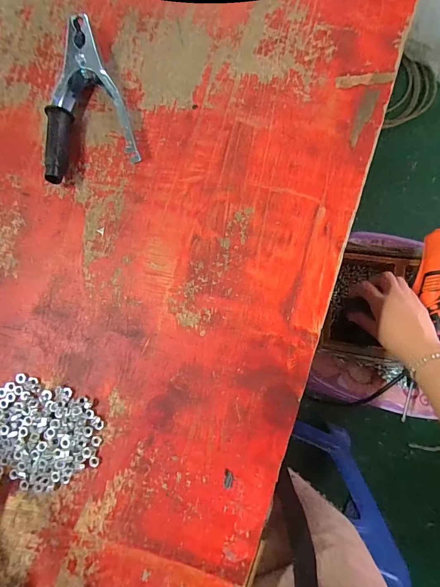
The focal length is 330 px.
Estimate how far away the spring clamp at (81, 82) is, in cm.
28.6
